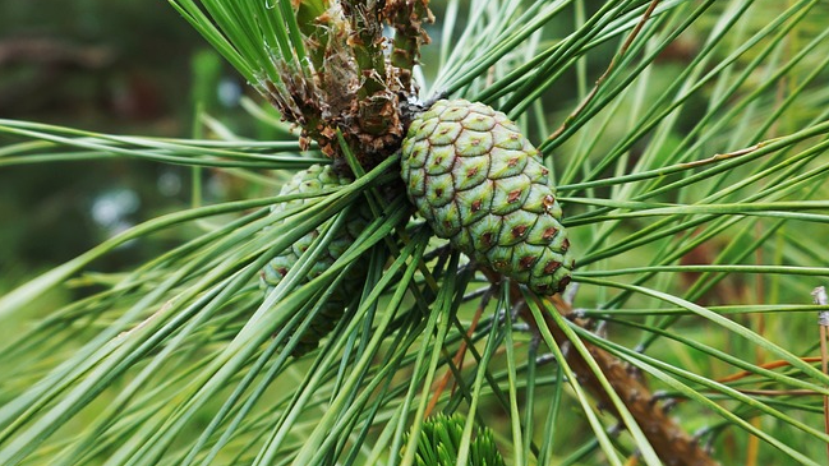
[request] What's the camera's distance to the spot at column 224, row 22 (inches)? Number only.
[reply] 9.1
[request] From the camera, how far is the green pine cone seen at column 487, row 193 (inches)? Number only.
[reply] 9.2
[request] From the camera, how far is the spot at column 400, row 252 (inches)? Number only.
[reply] 9.9
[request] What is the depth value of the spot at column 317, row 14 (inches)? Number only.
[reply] 9.6
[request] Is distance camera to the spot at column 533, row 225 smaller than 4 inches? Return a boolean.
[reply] false
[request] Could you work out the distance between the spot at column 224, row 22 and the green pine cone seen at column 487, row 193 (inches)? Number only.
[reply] 2.6
